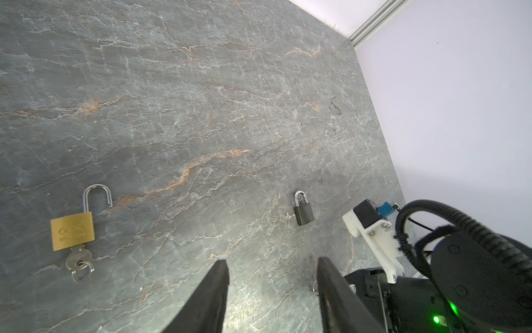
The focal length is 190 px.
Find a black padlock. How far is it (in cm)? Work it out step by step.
Pixel: (302, 211)
Edge pixels: (297, 191), (306, 223)
Apparent size = sqrt((306 - 297)^2 + (223 - 191)^2) = 33 px
Physical size: about 5.3 cm
Distance from the camera = focal length * physical size / apparent size = 190 * 5.3 / 33 = 30.5 cm
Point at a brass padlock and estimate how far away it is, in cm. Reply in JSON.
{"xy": [72, 231], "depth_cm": 15.8}
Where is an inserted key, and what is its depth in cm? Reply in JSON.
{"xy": [78, 258], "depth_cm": 15.9}
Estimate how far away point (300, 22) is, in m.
0.503
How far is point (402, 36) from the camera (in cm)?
59.5
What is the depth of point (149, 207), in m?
0.200
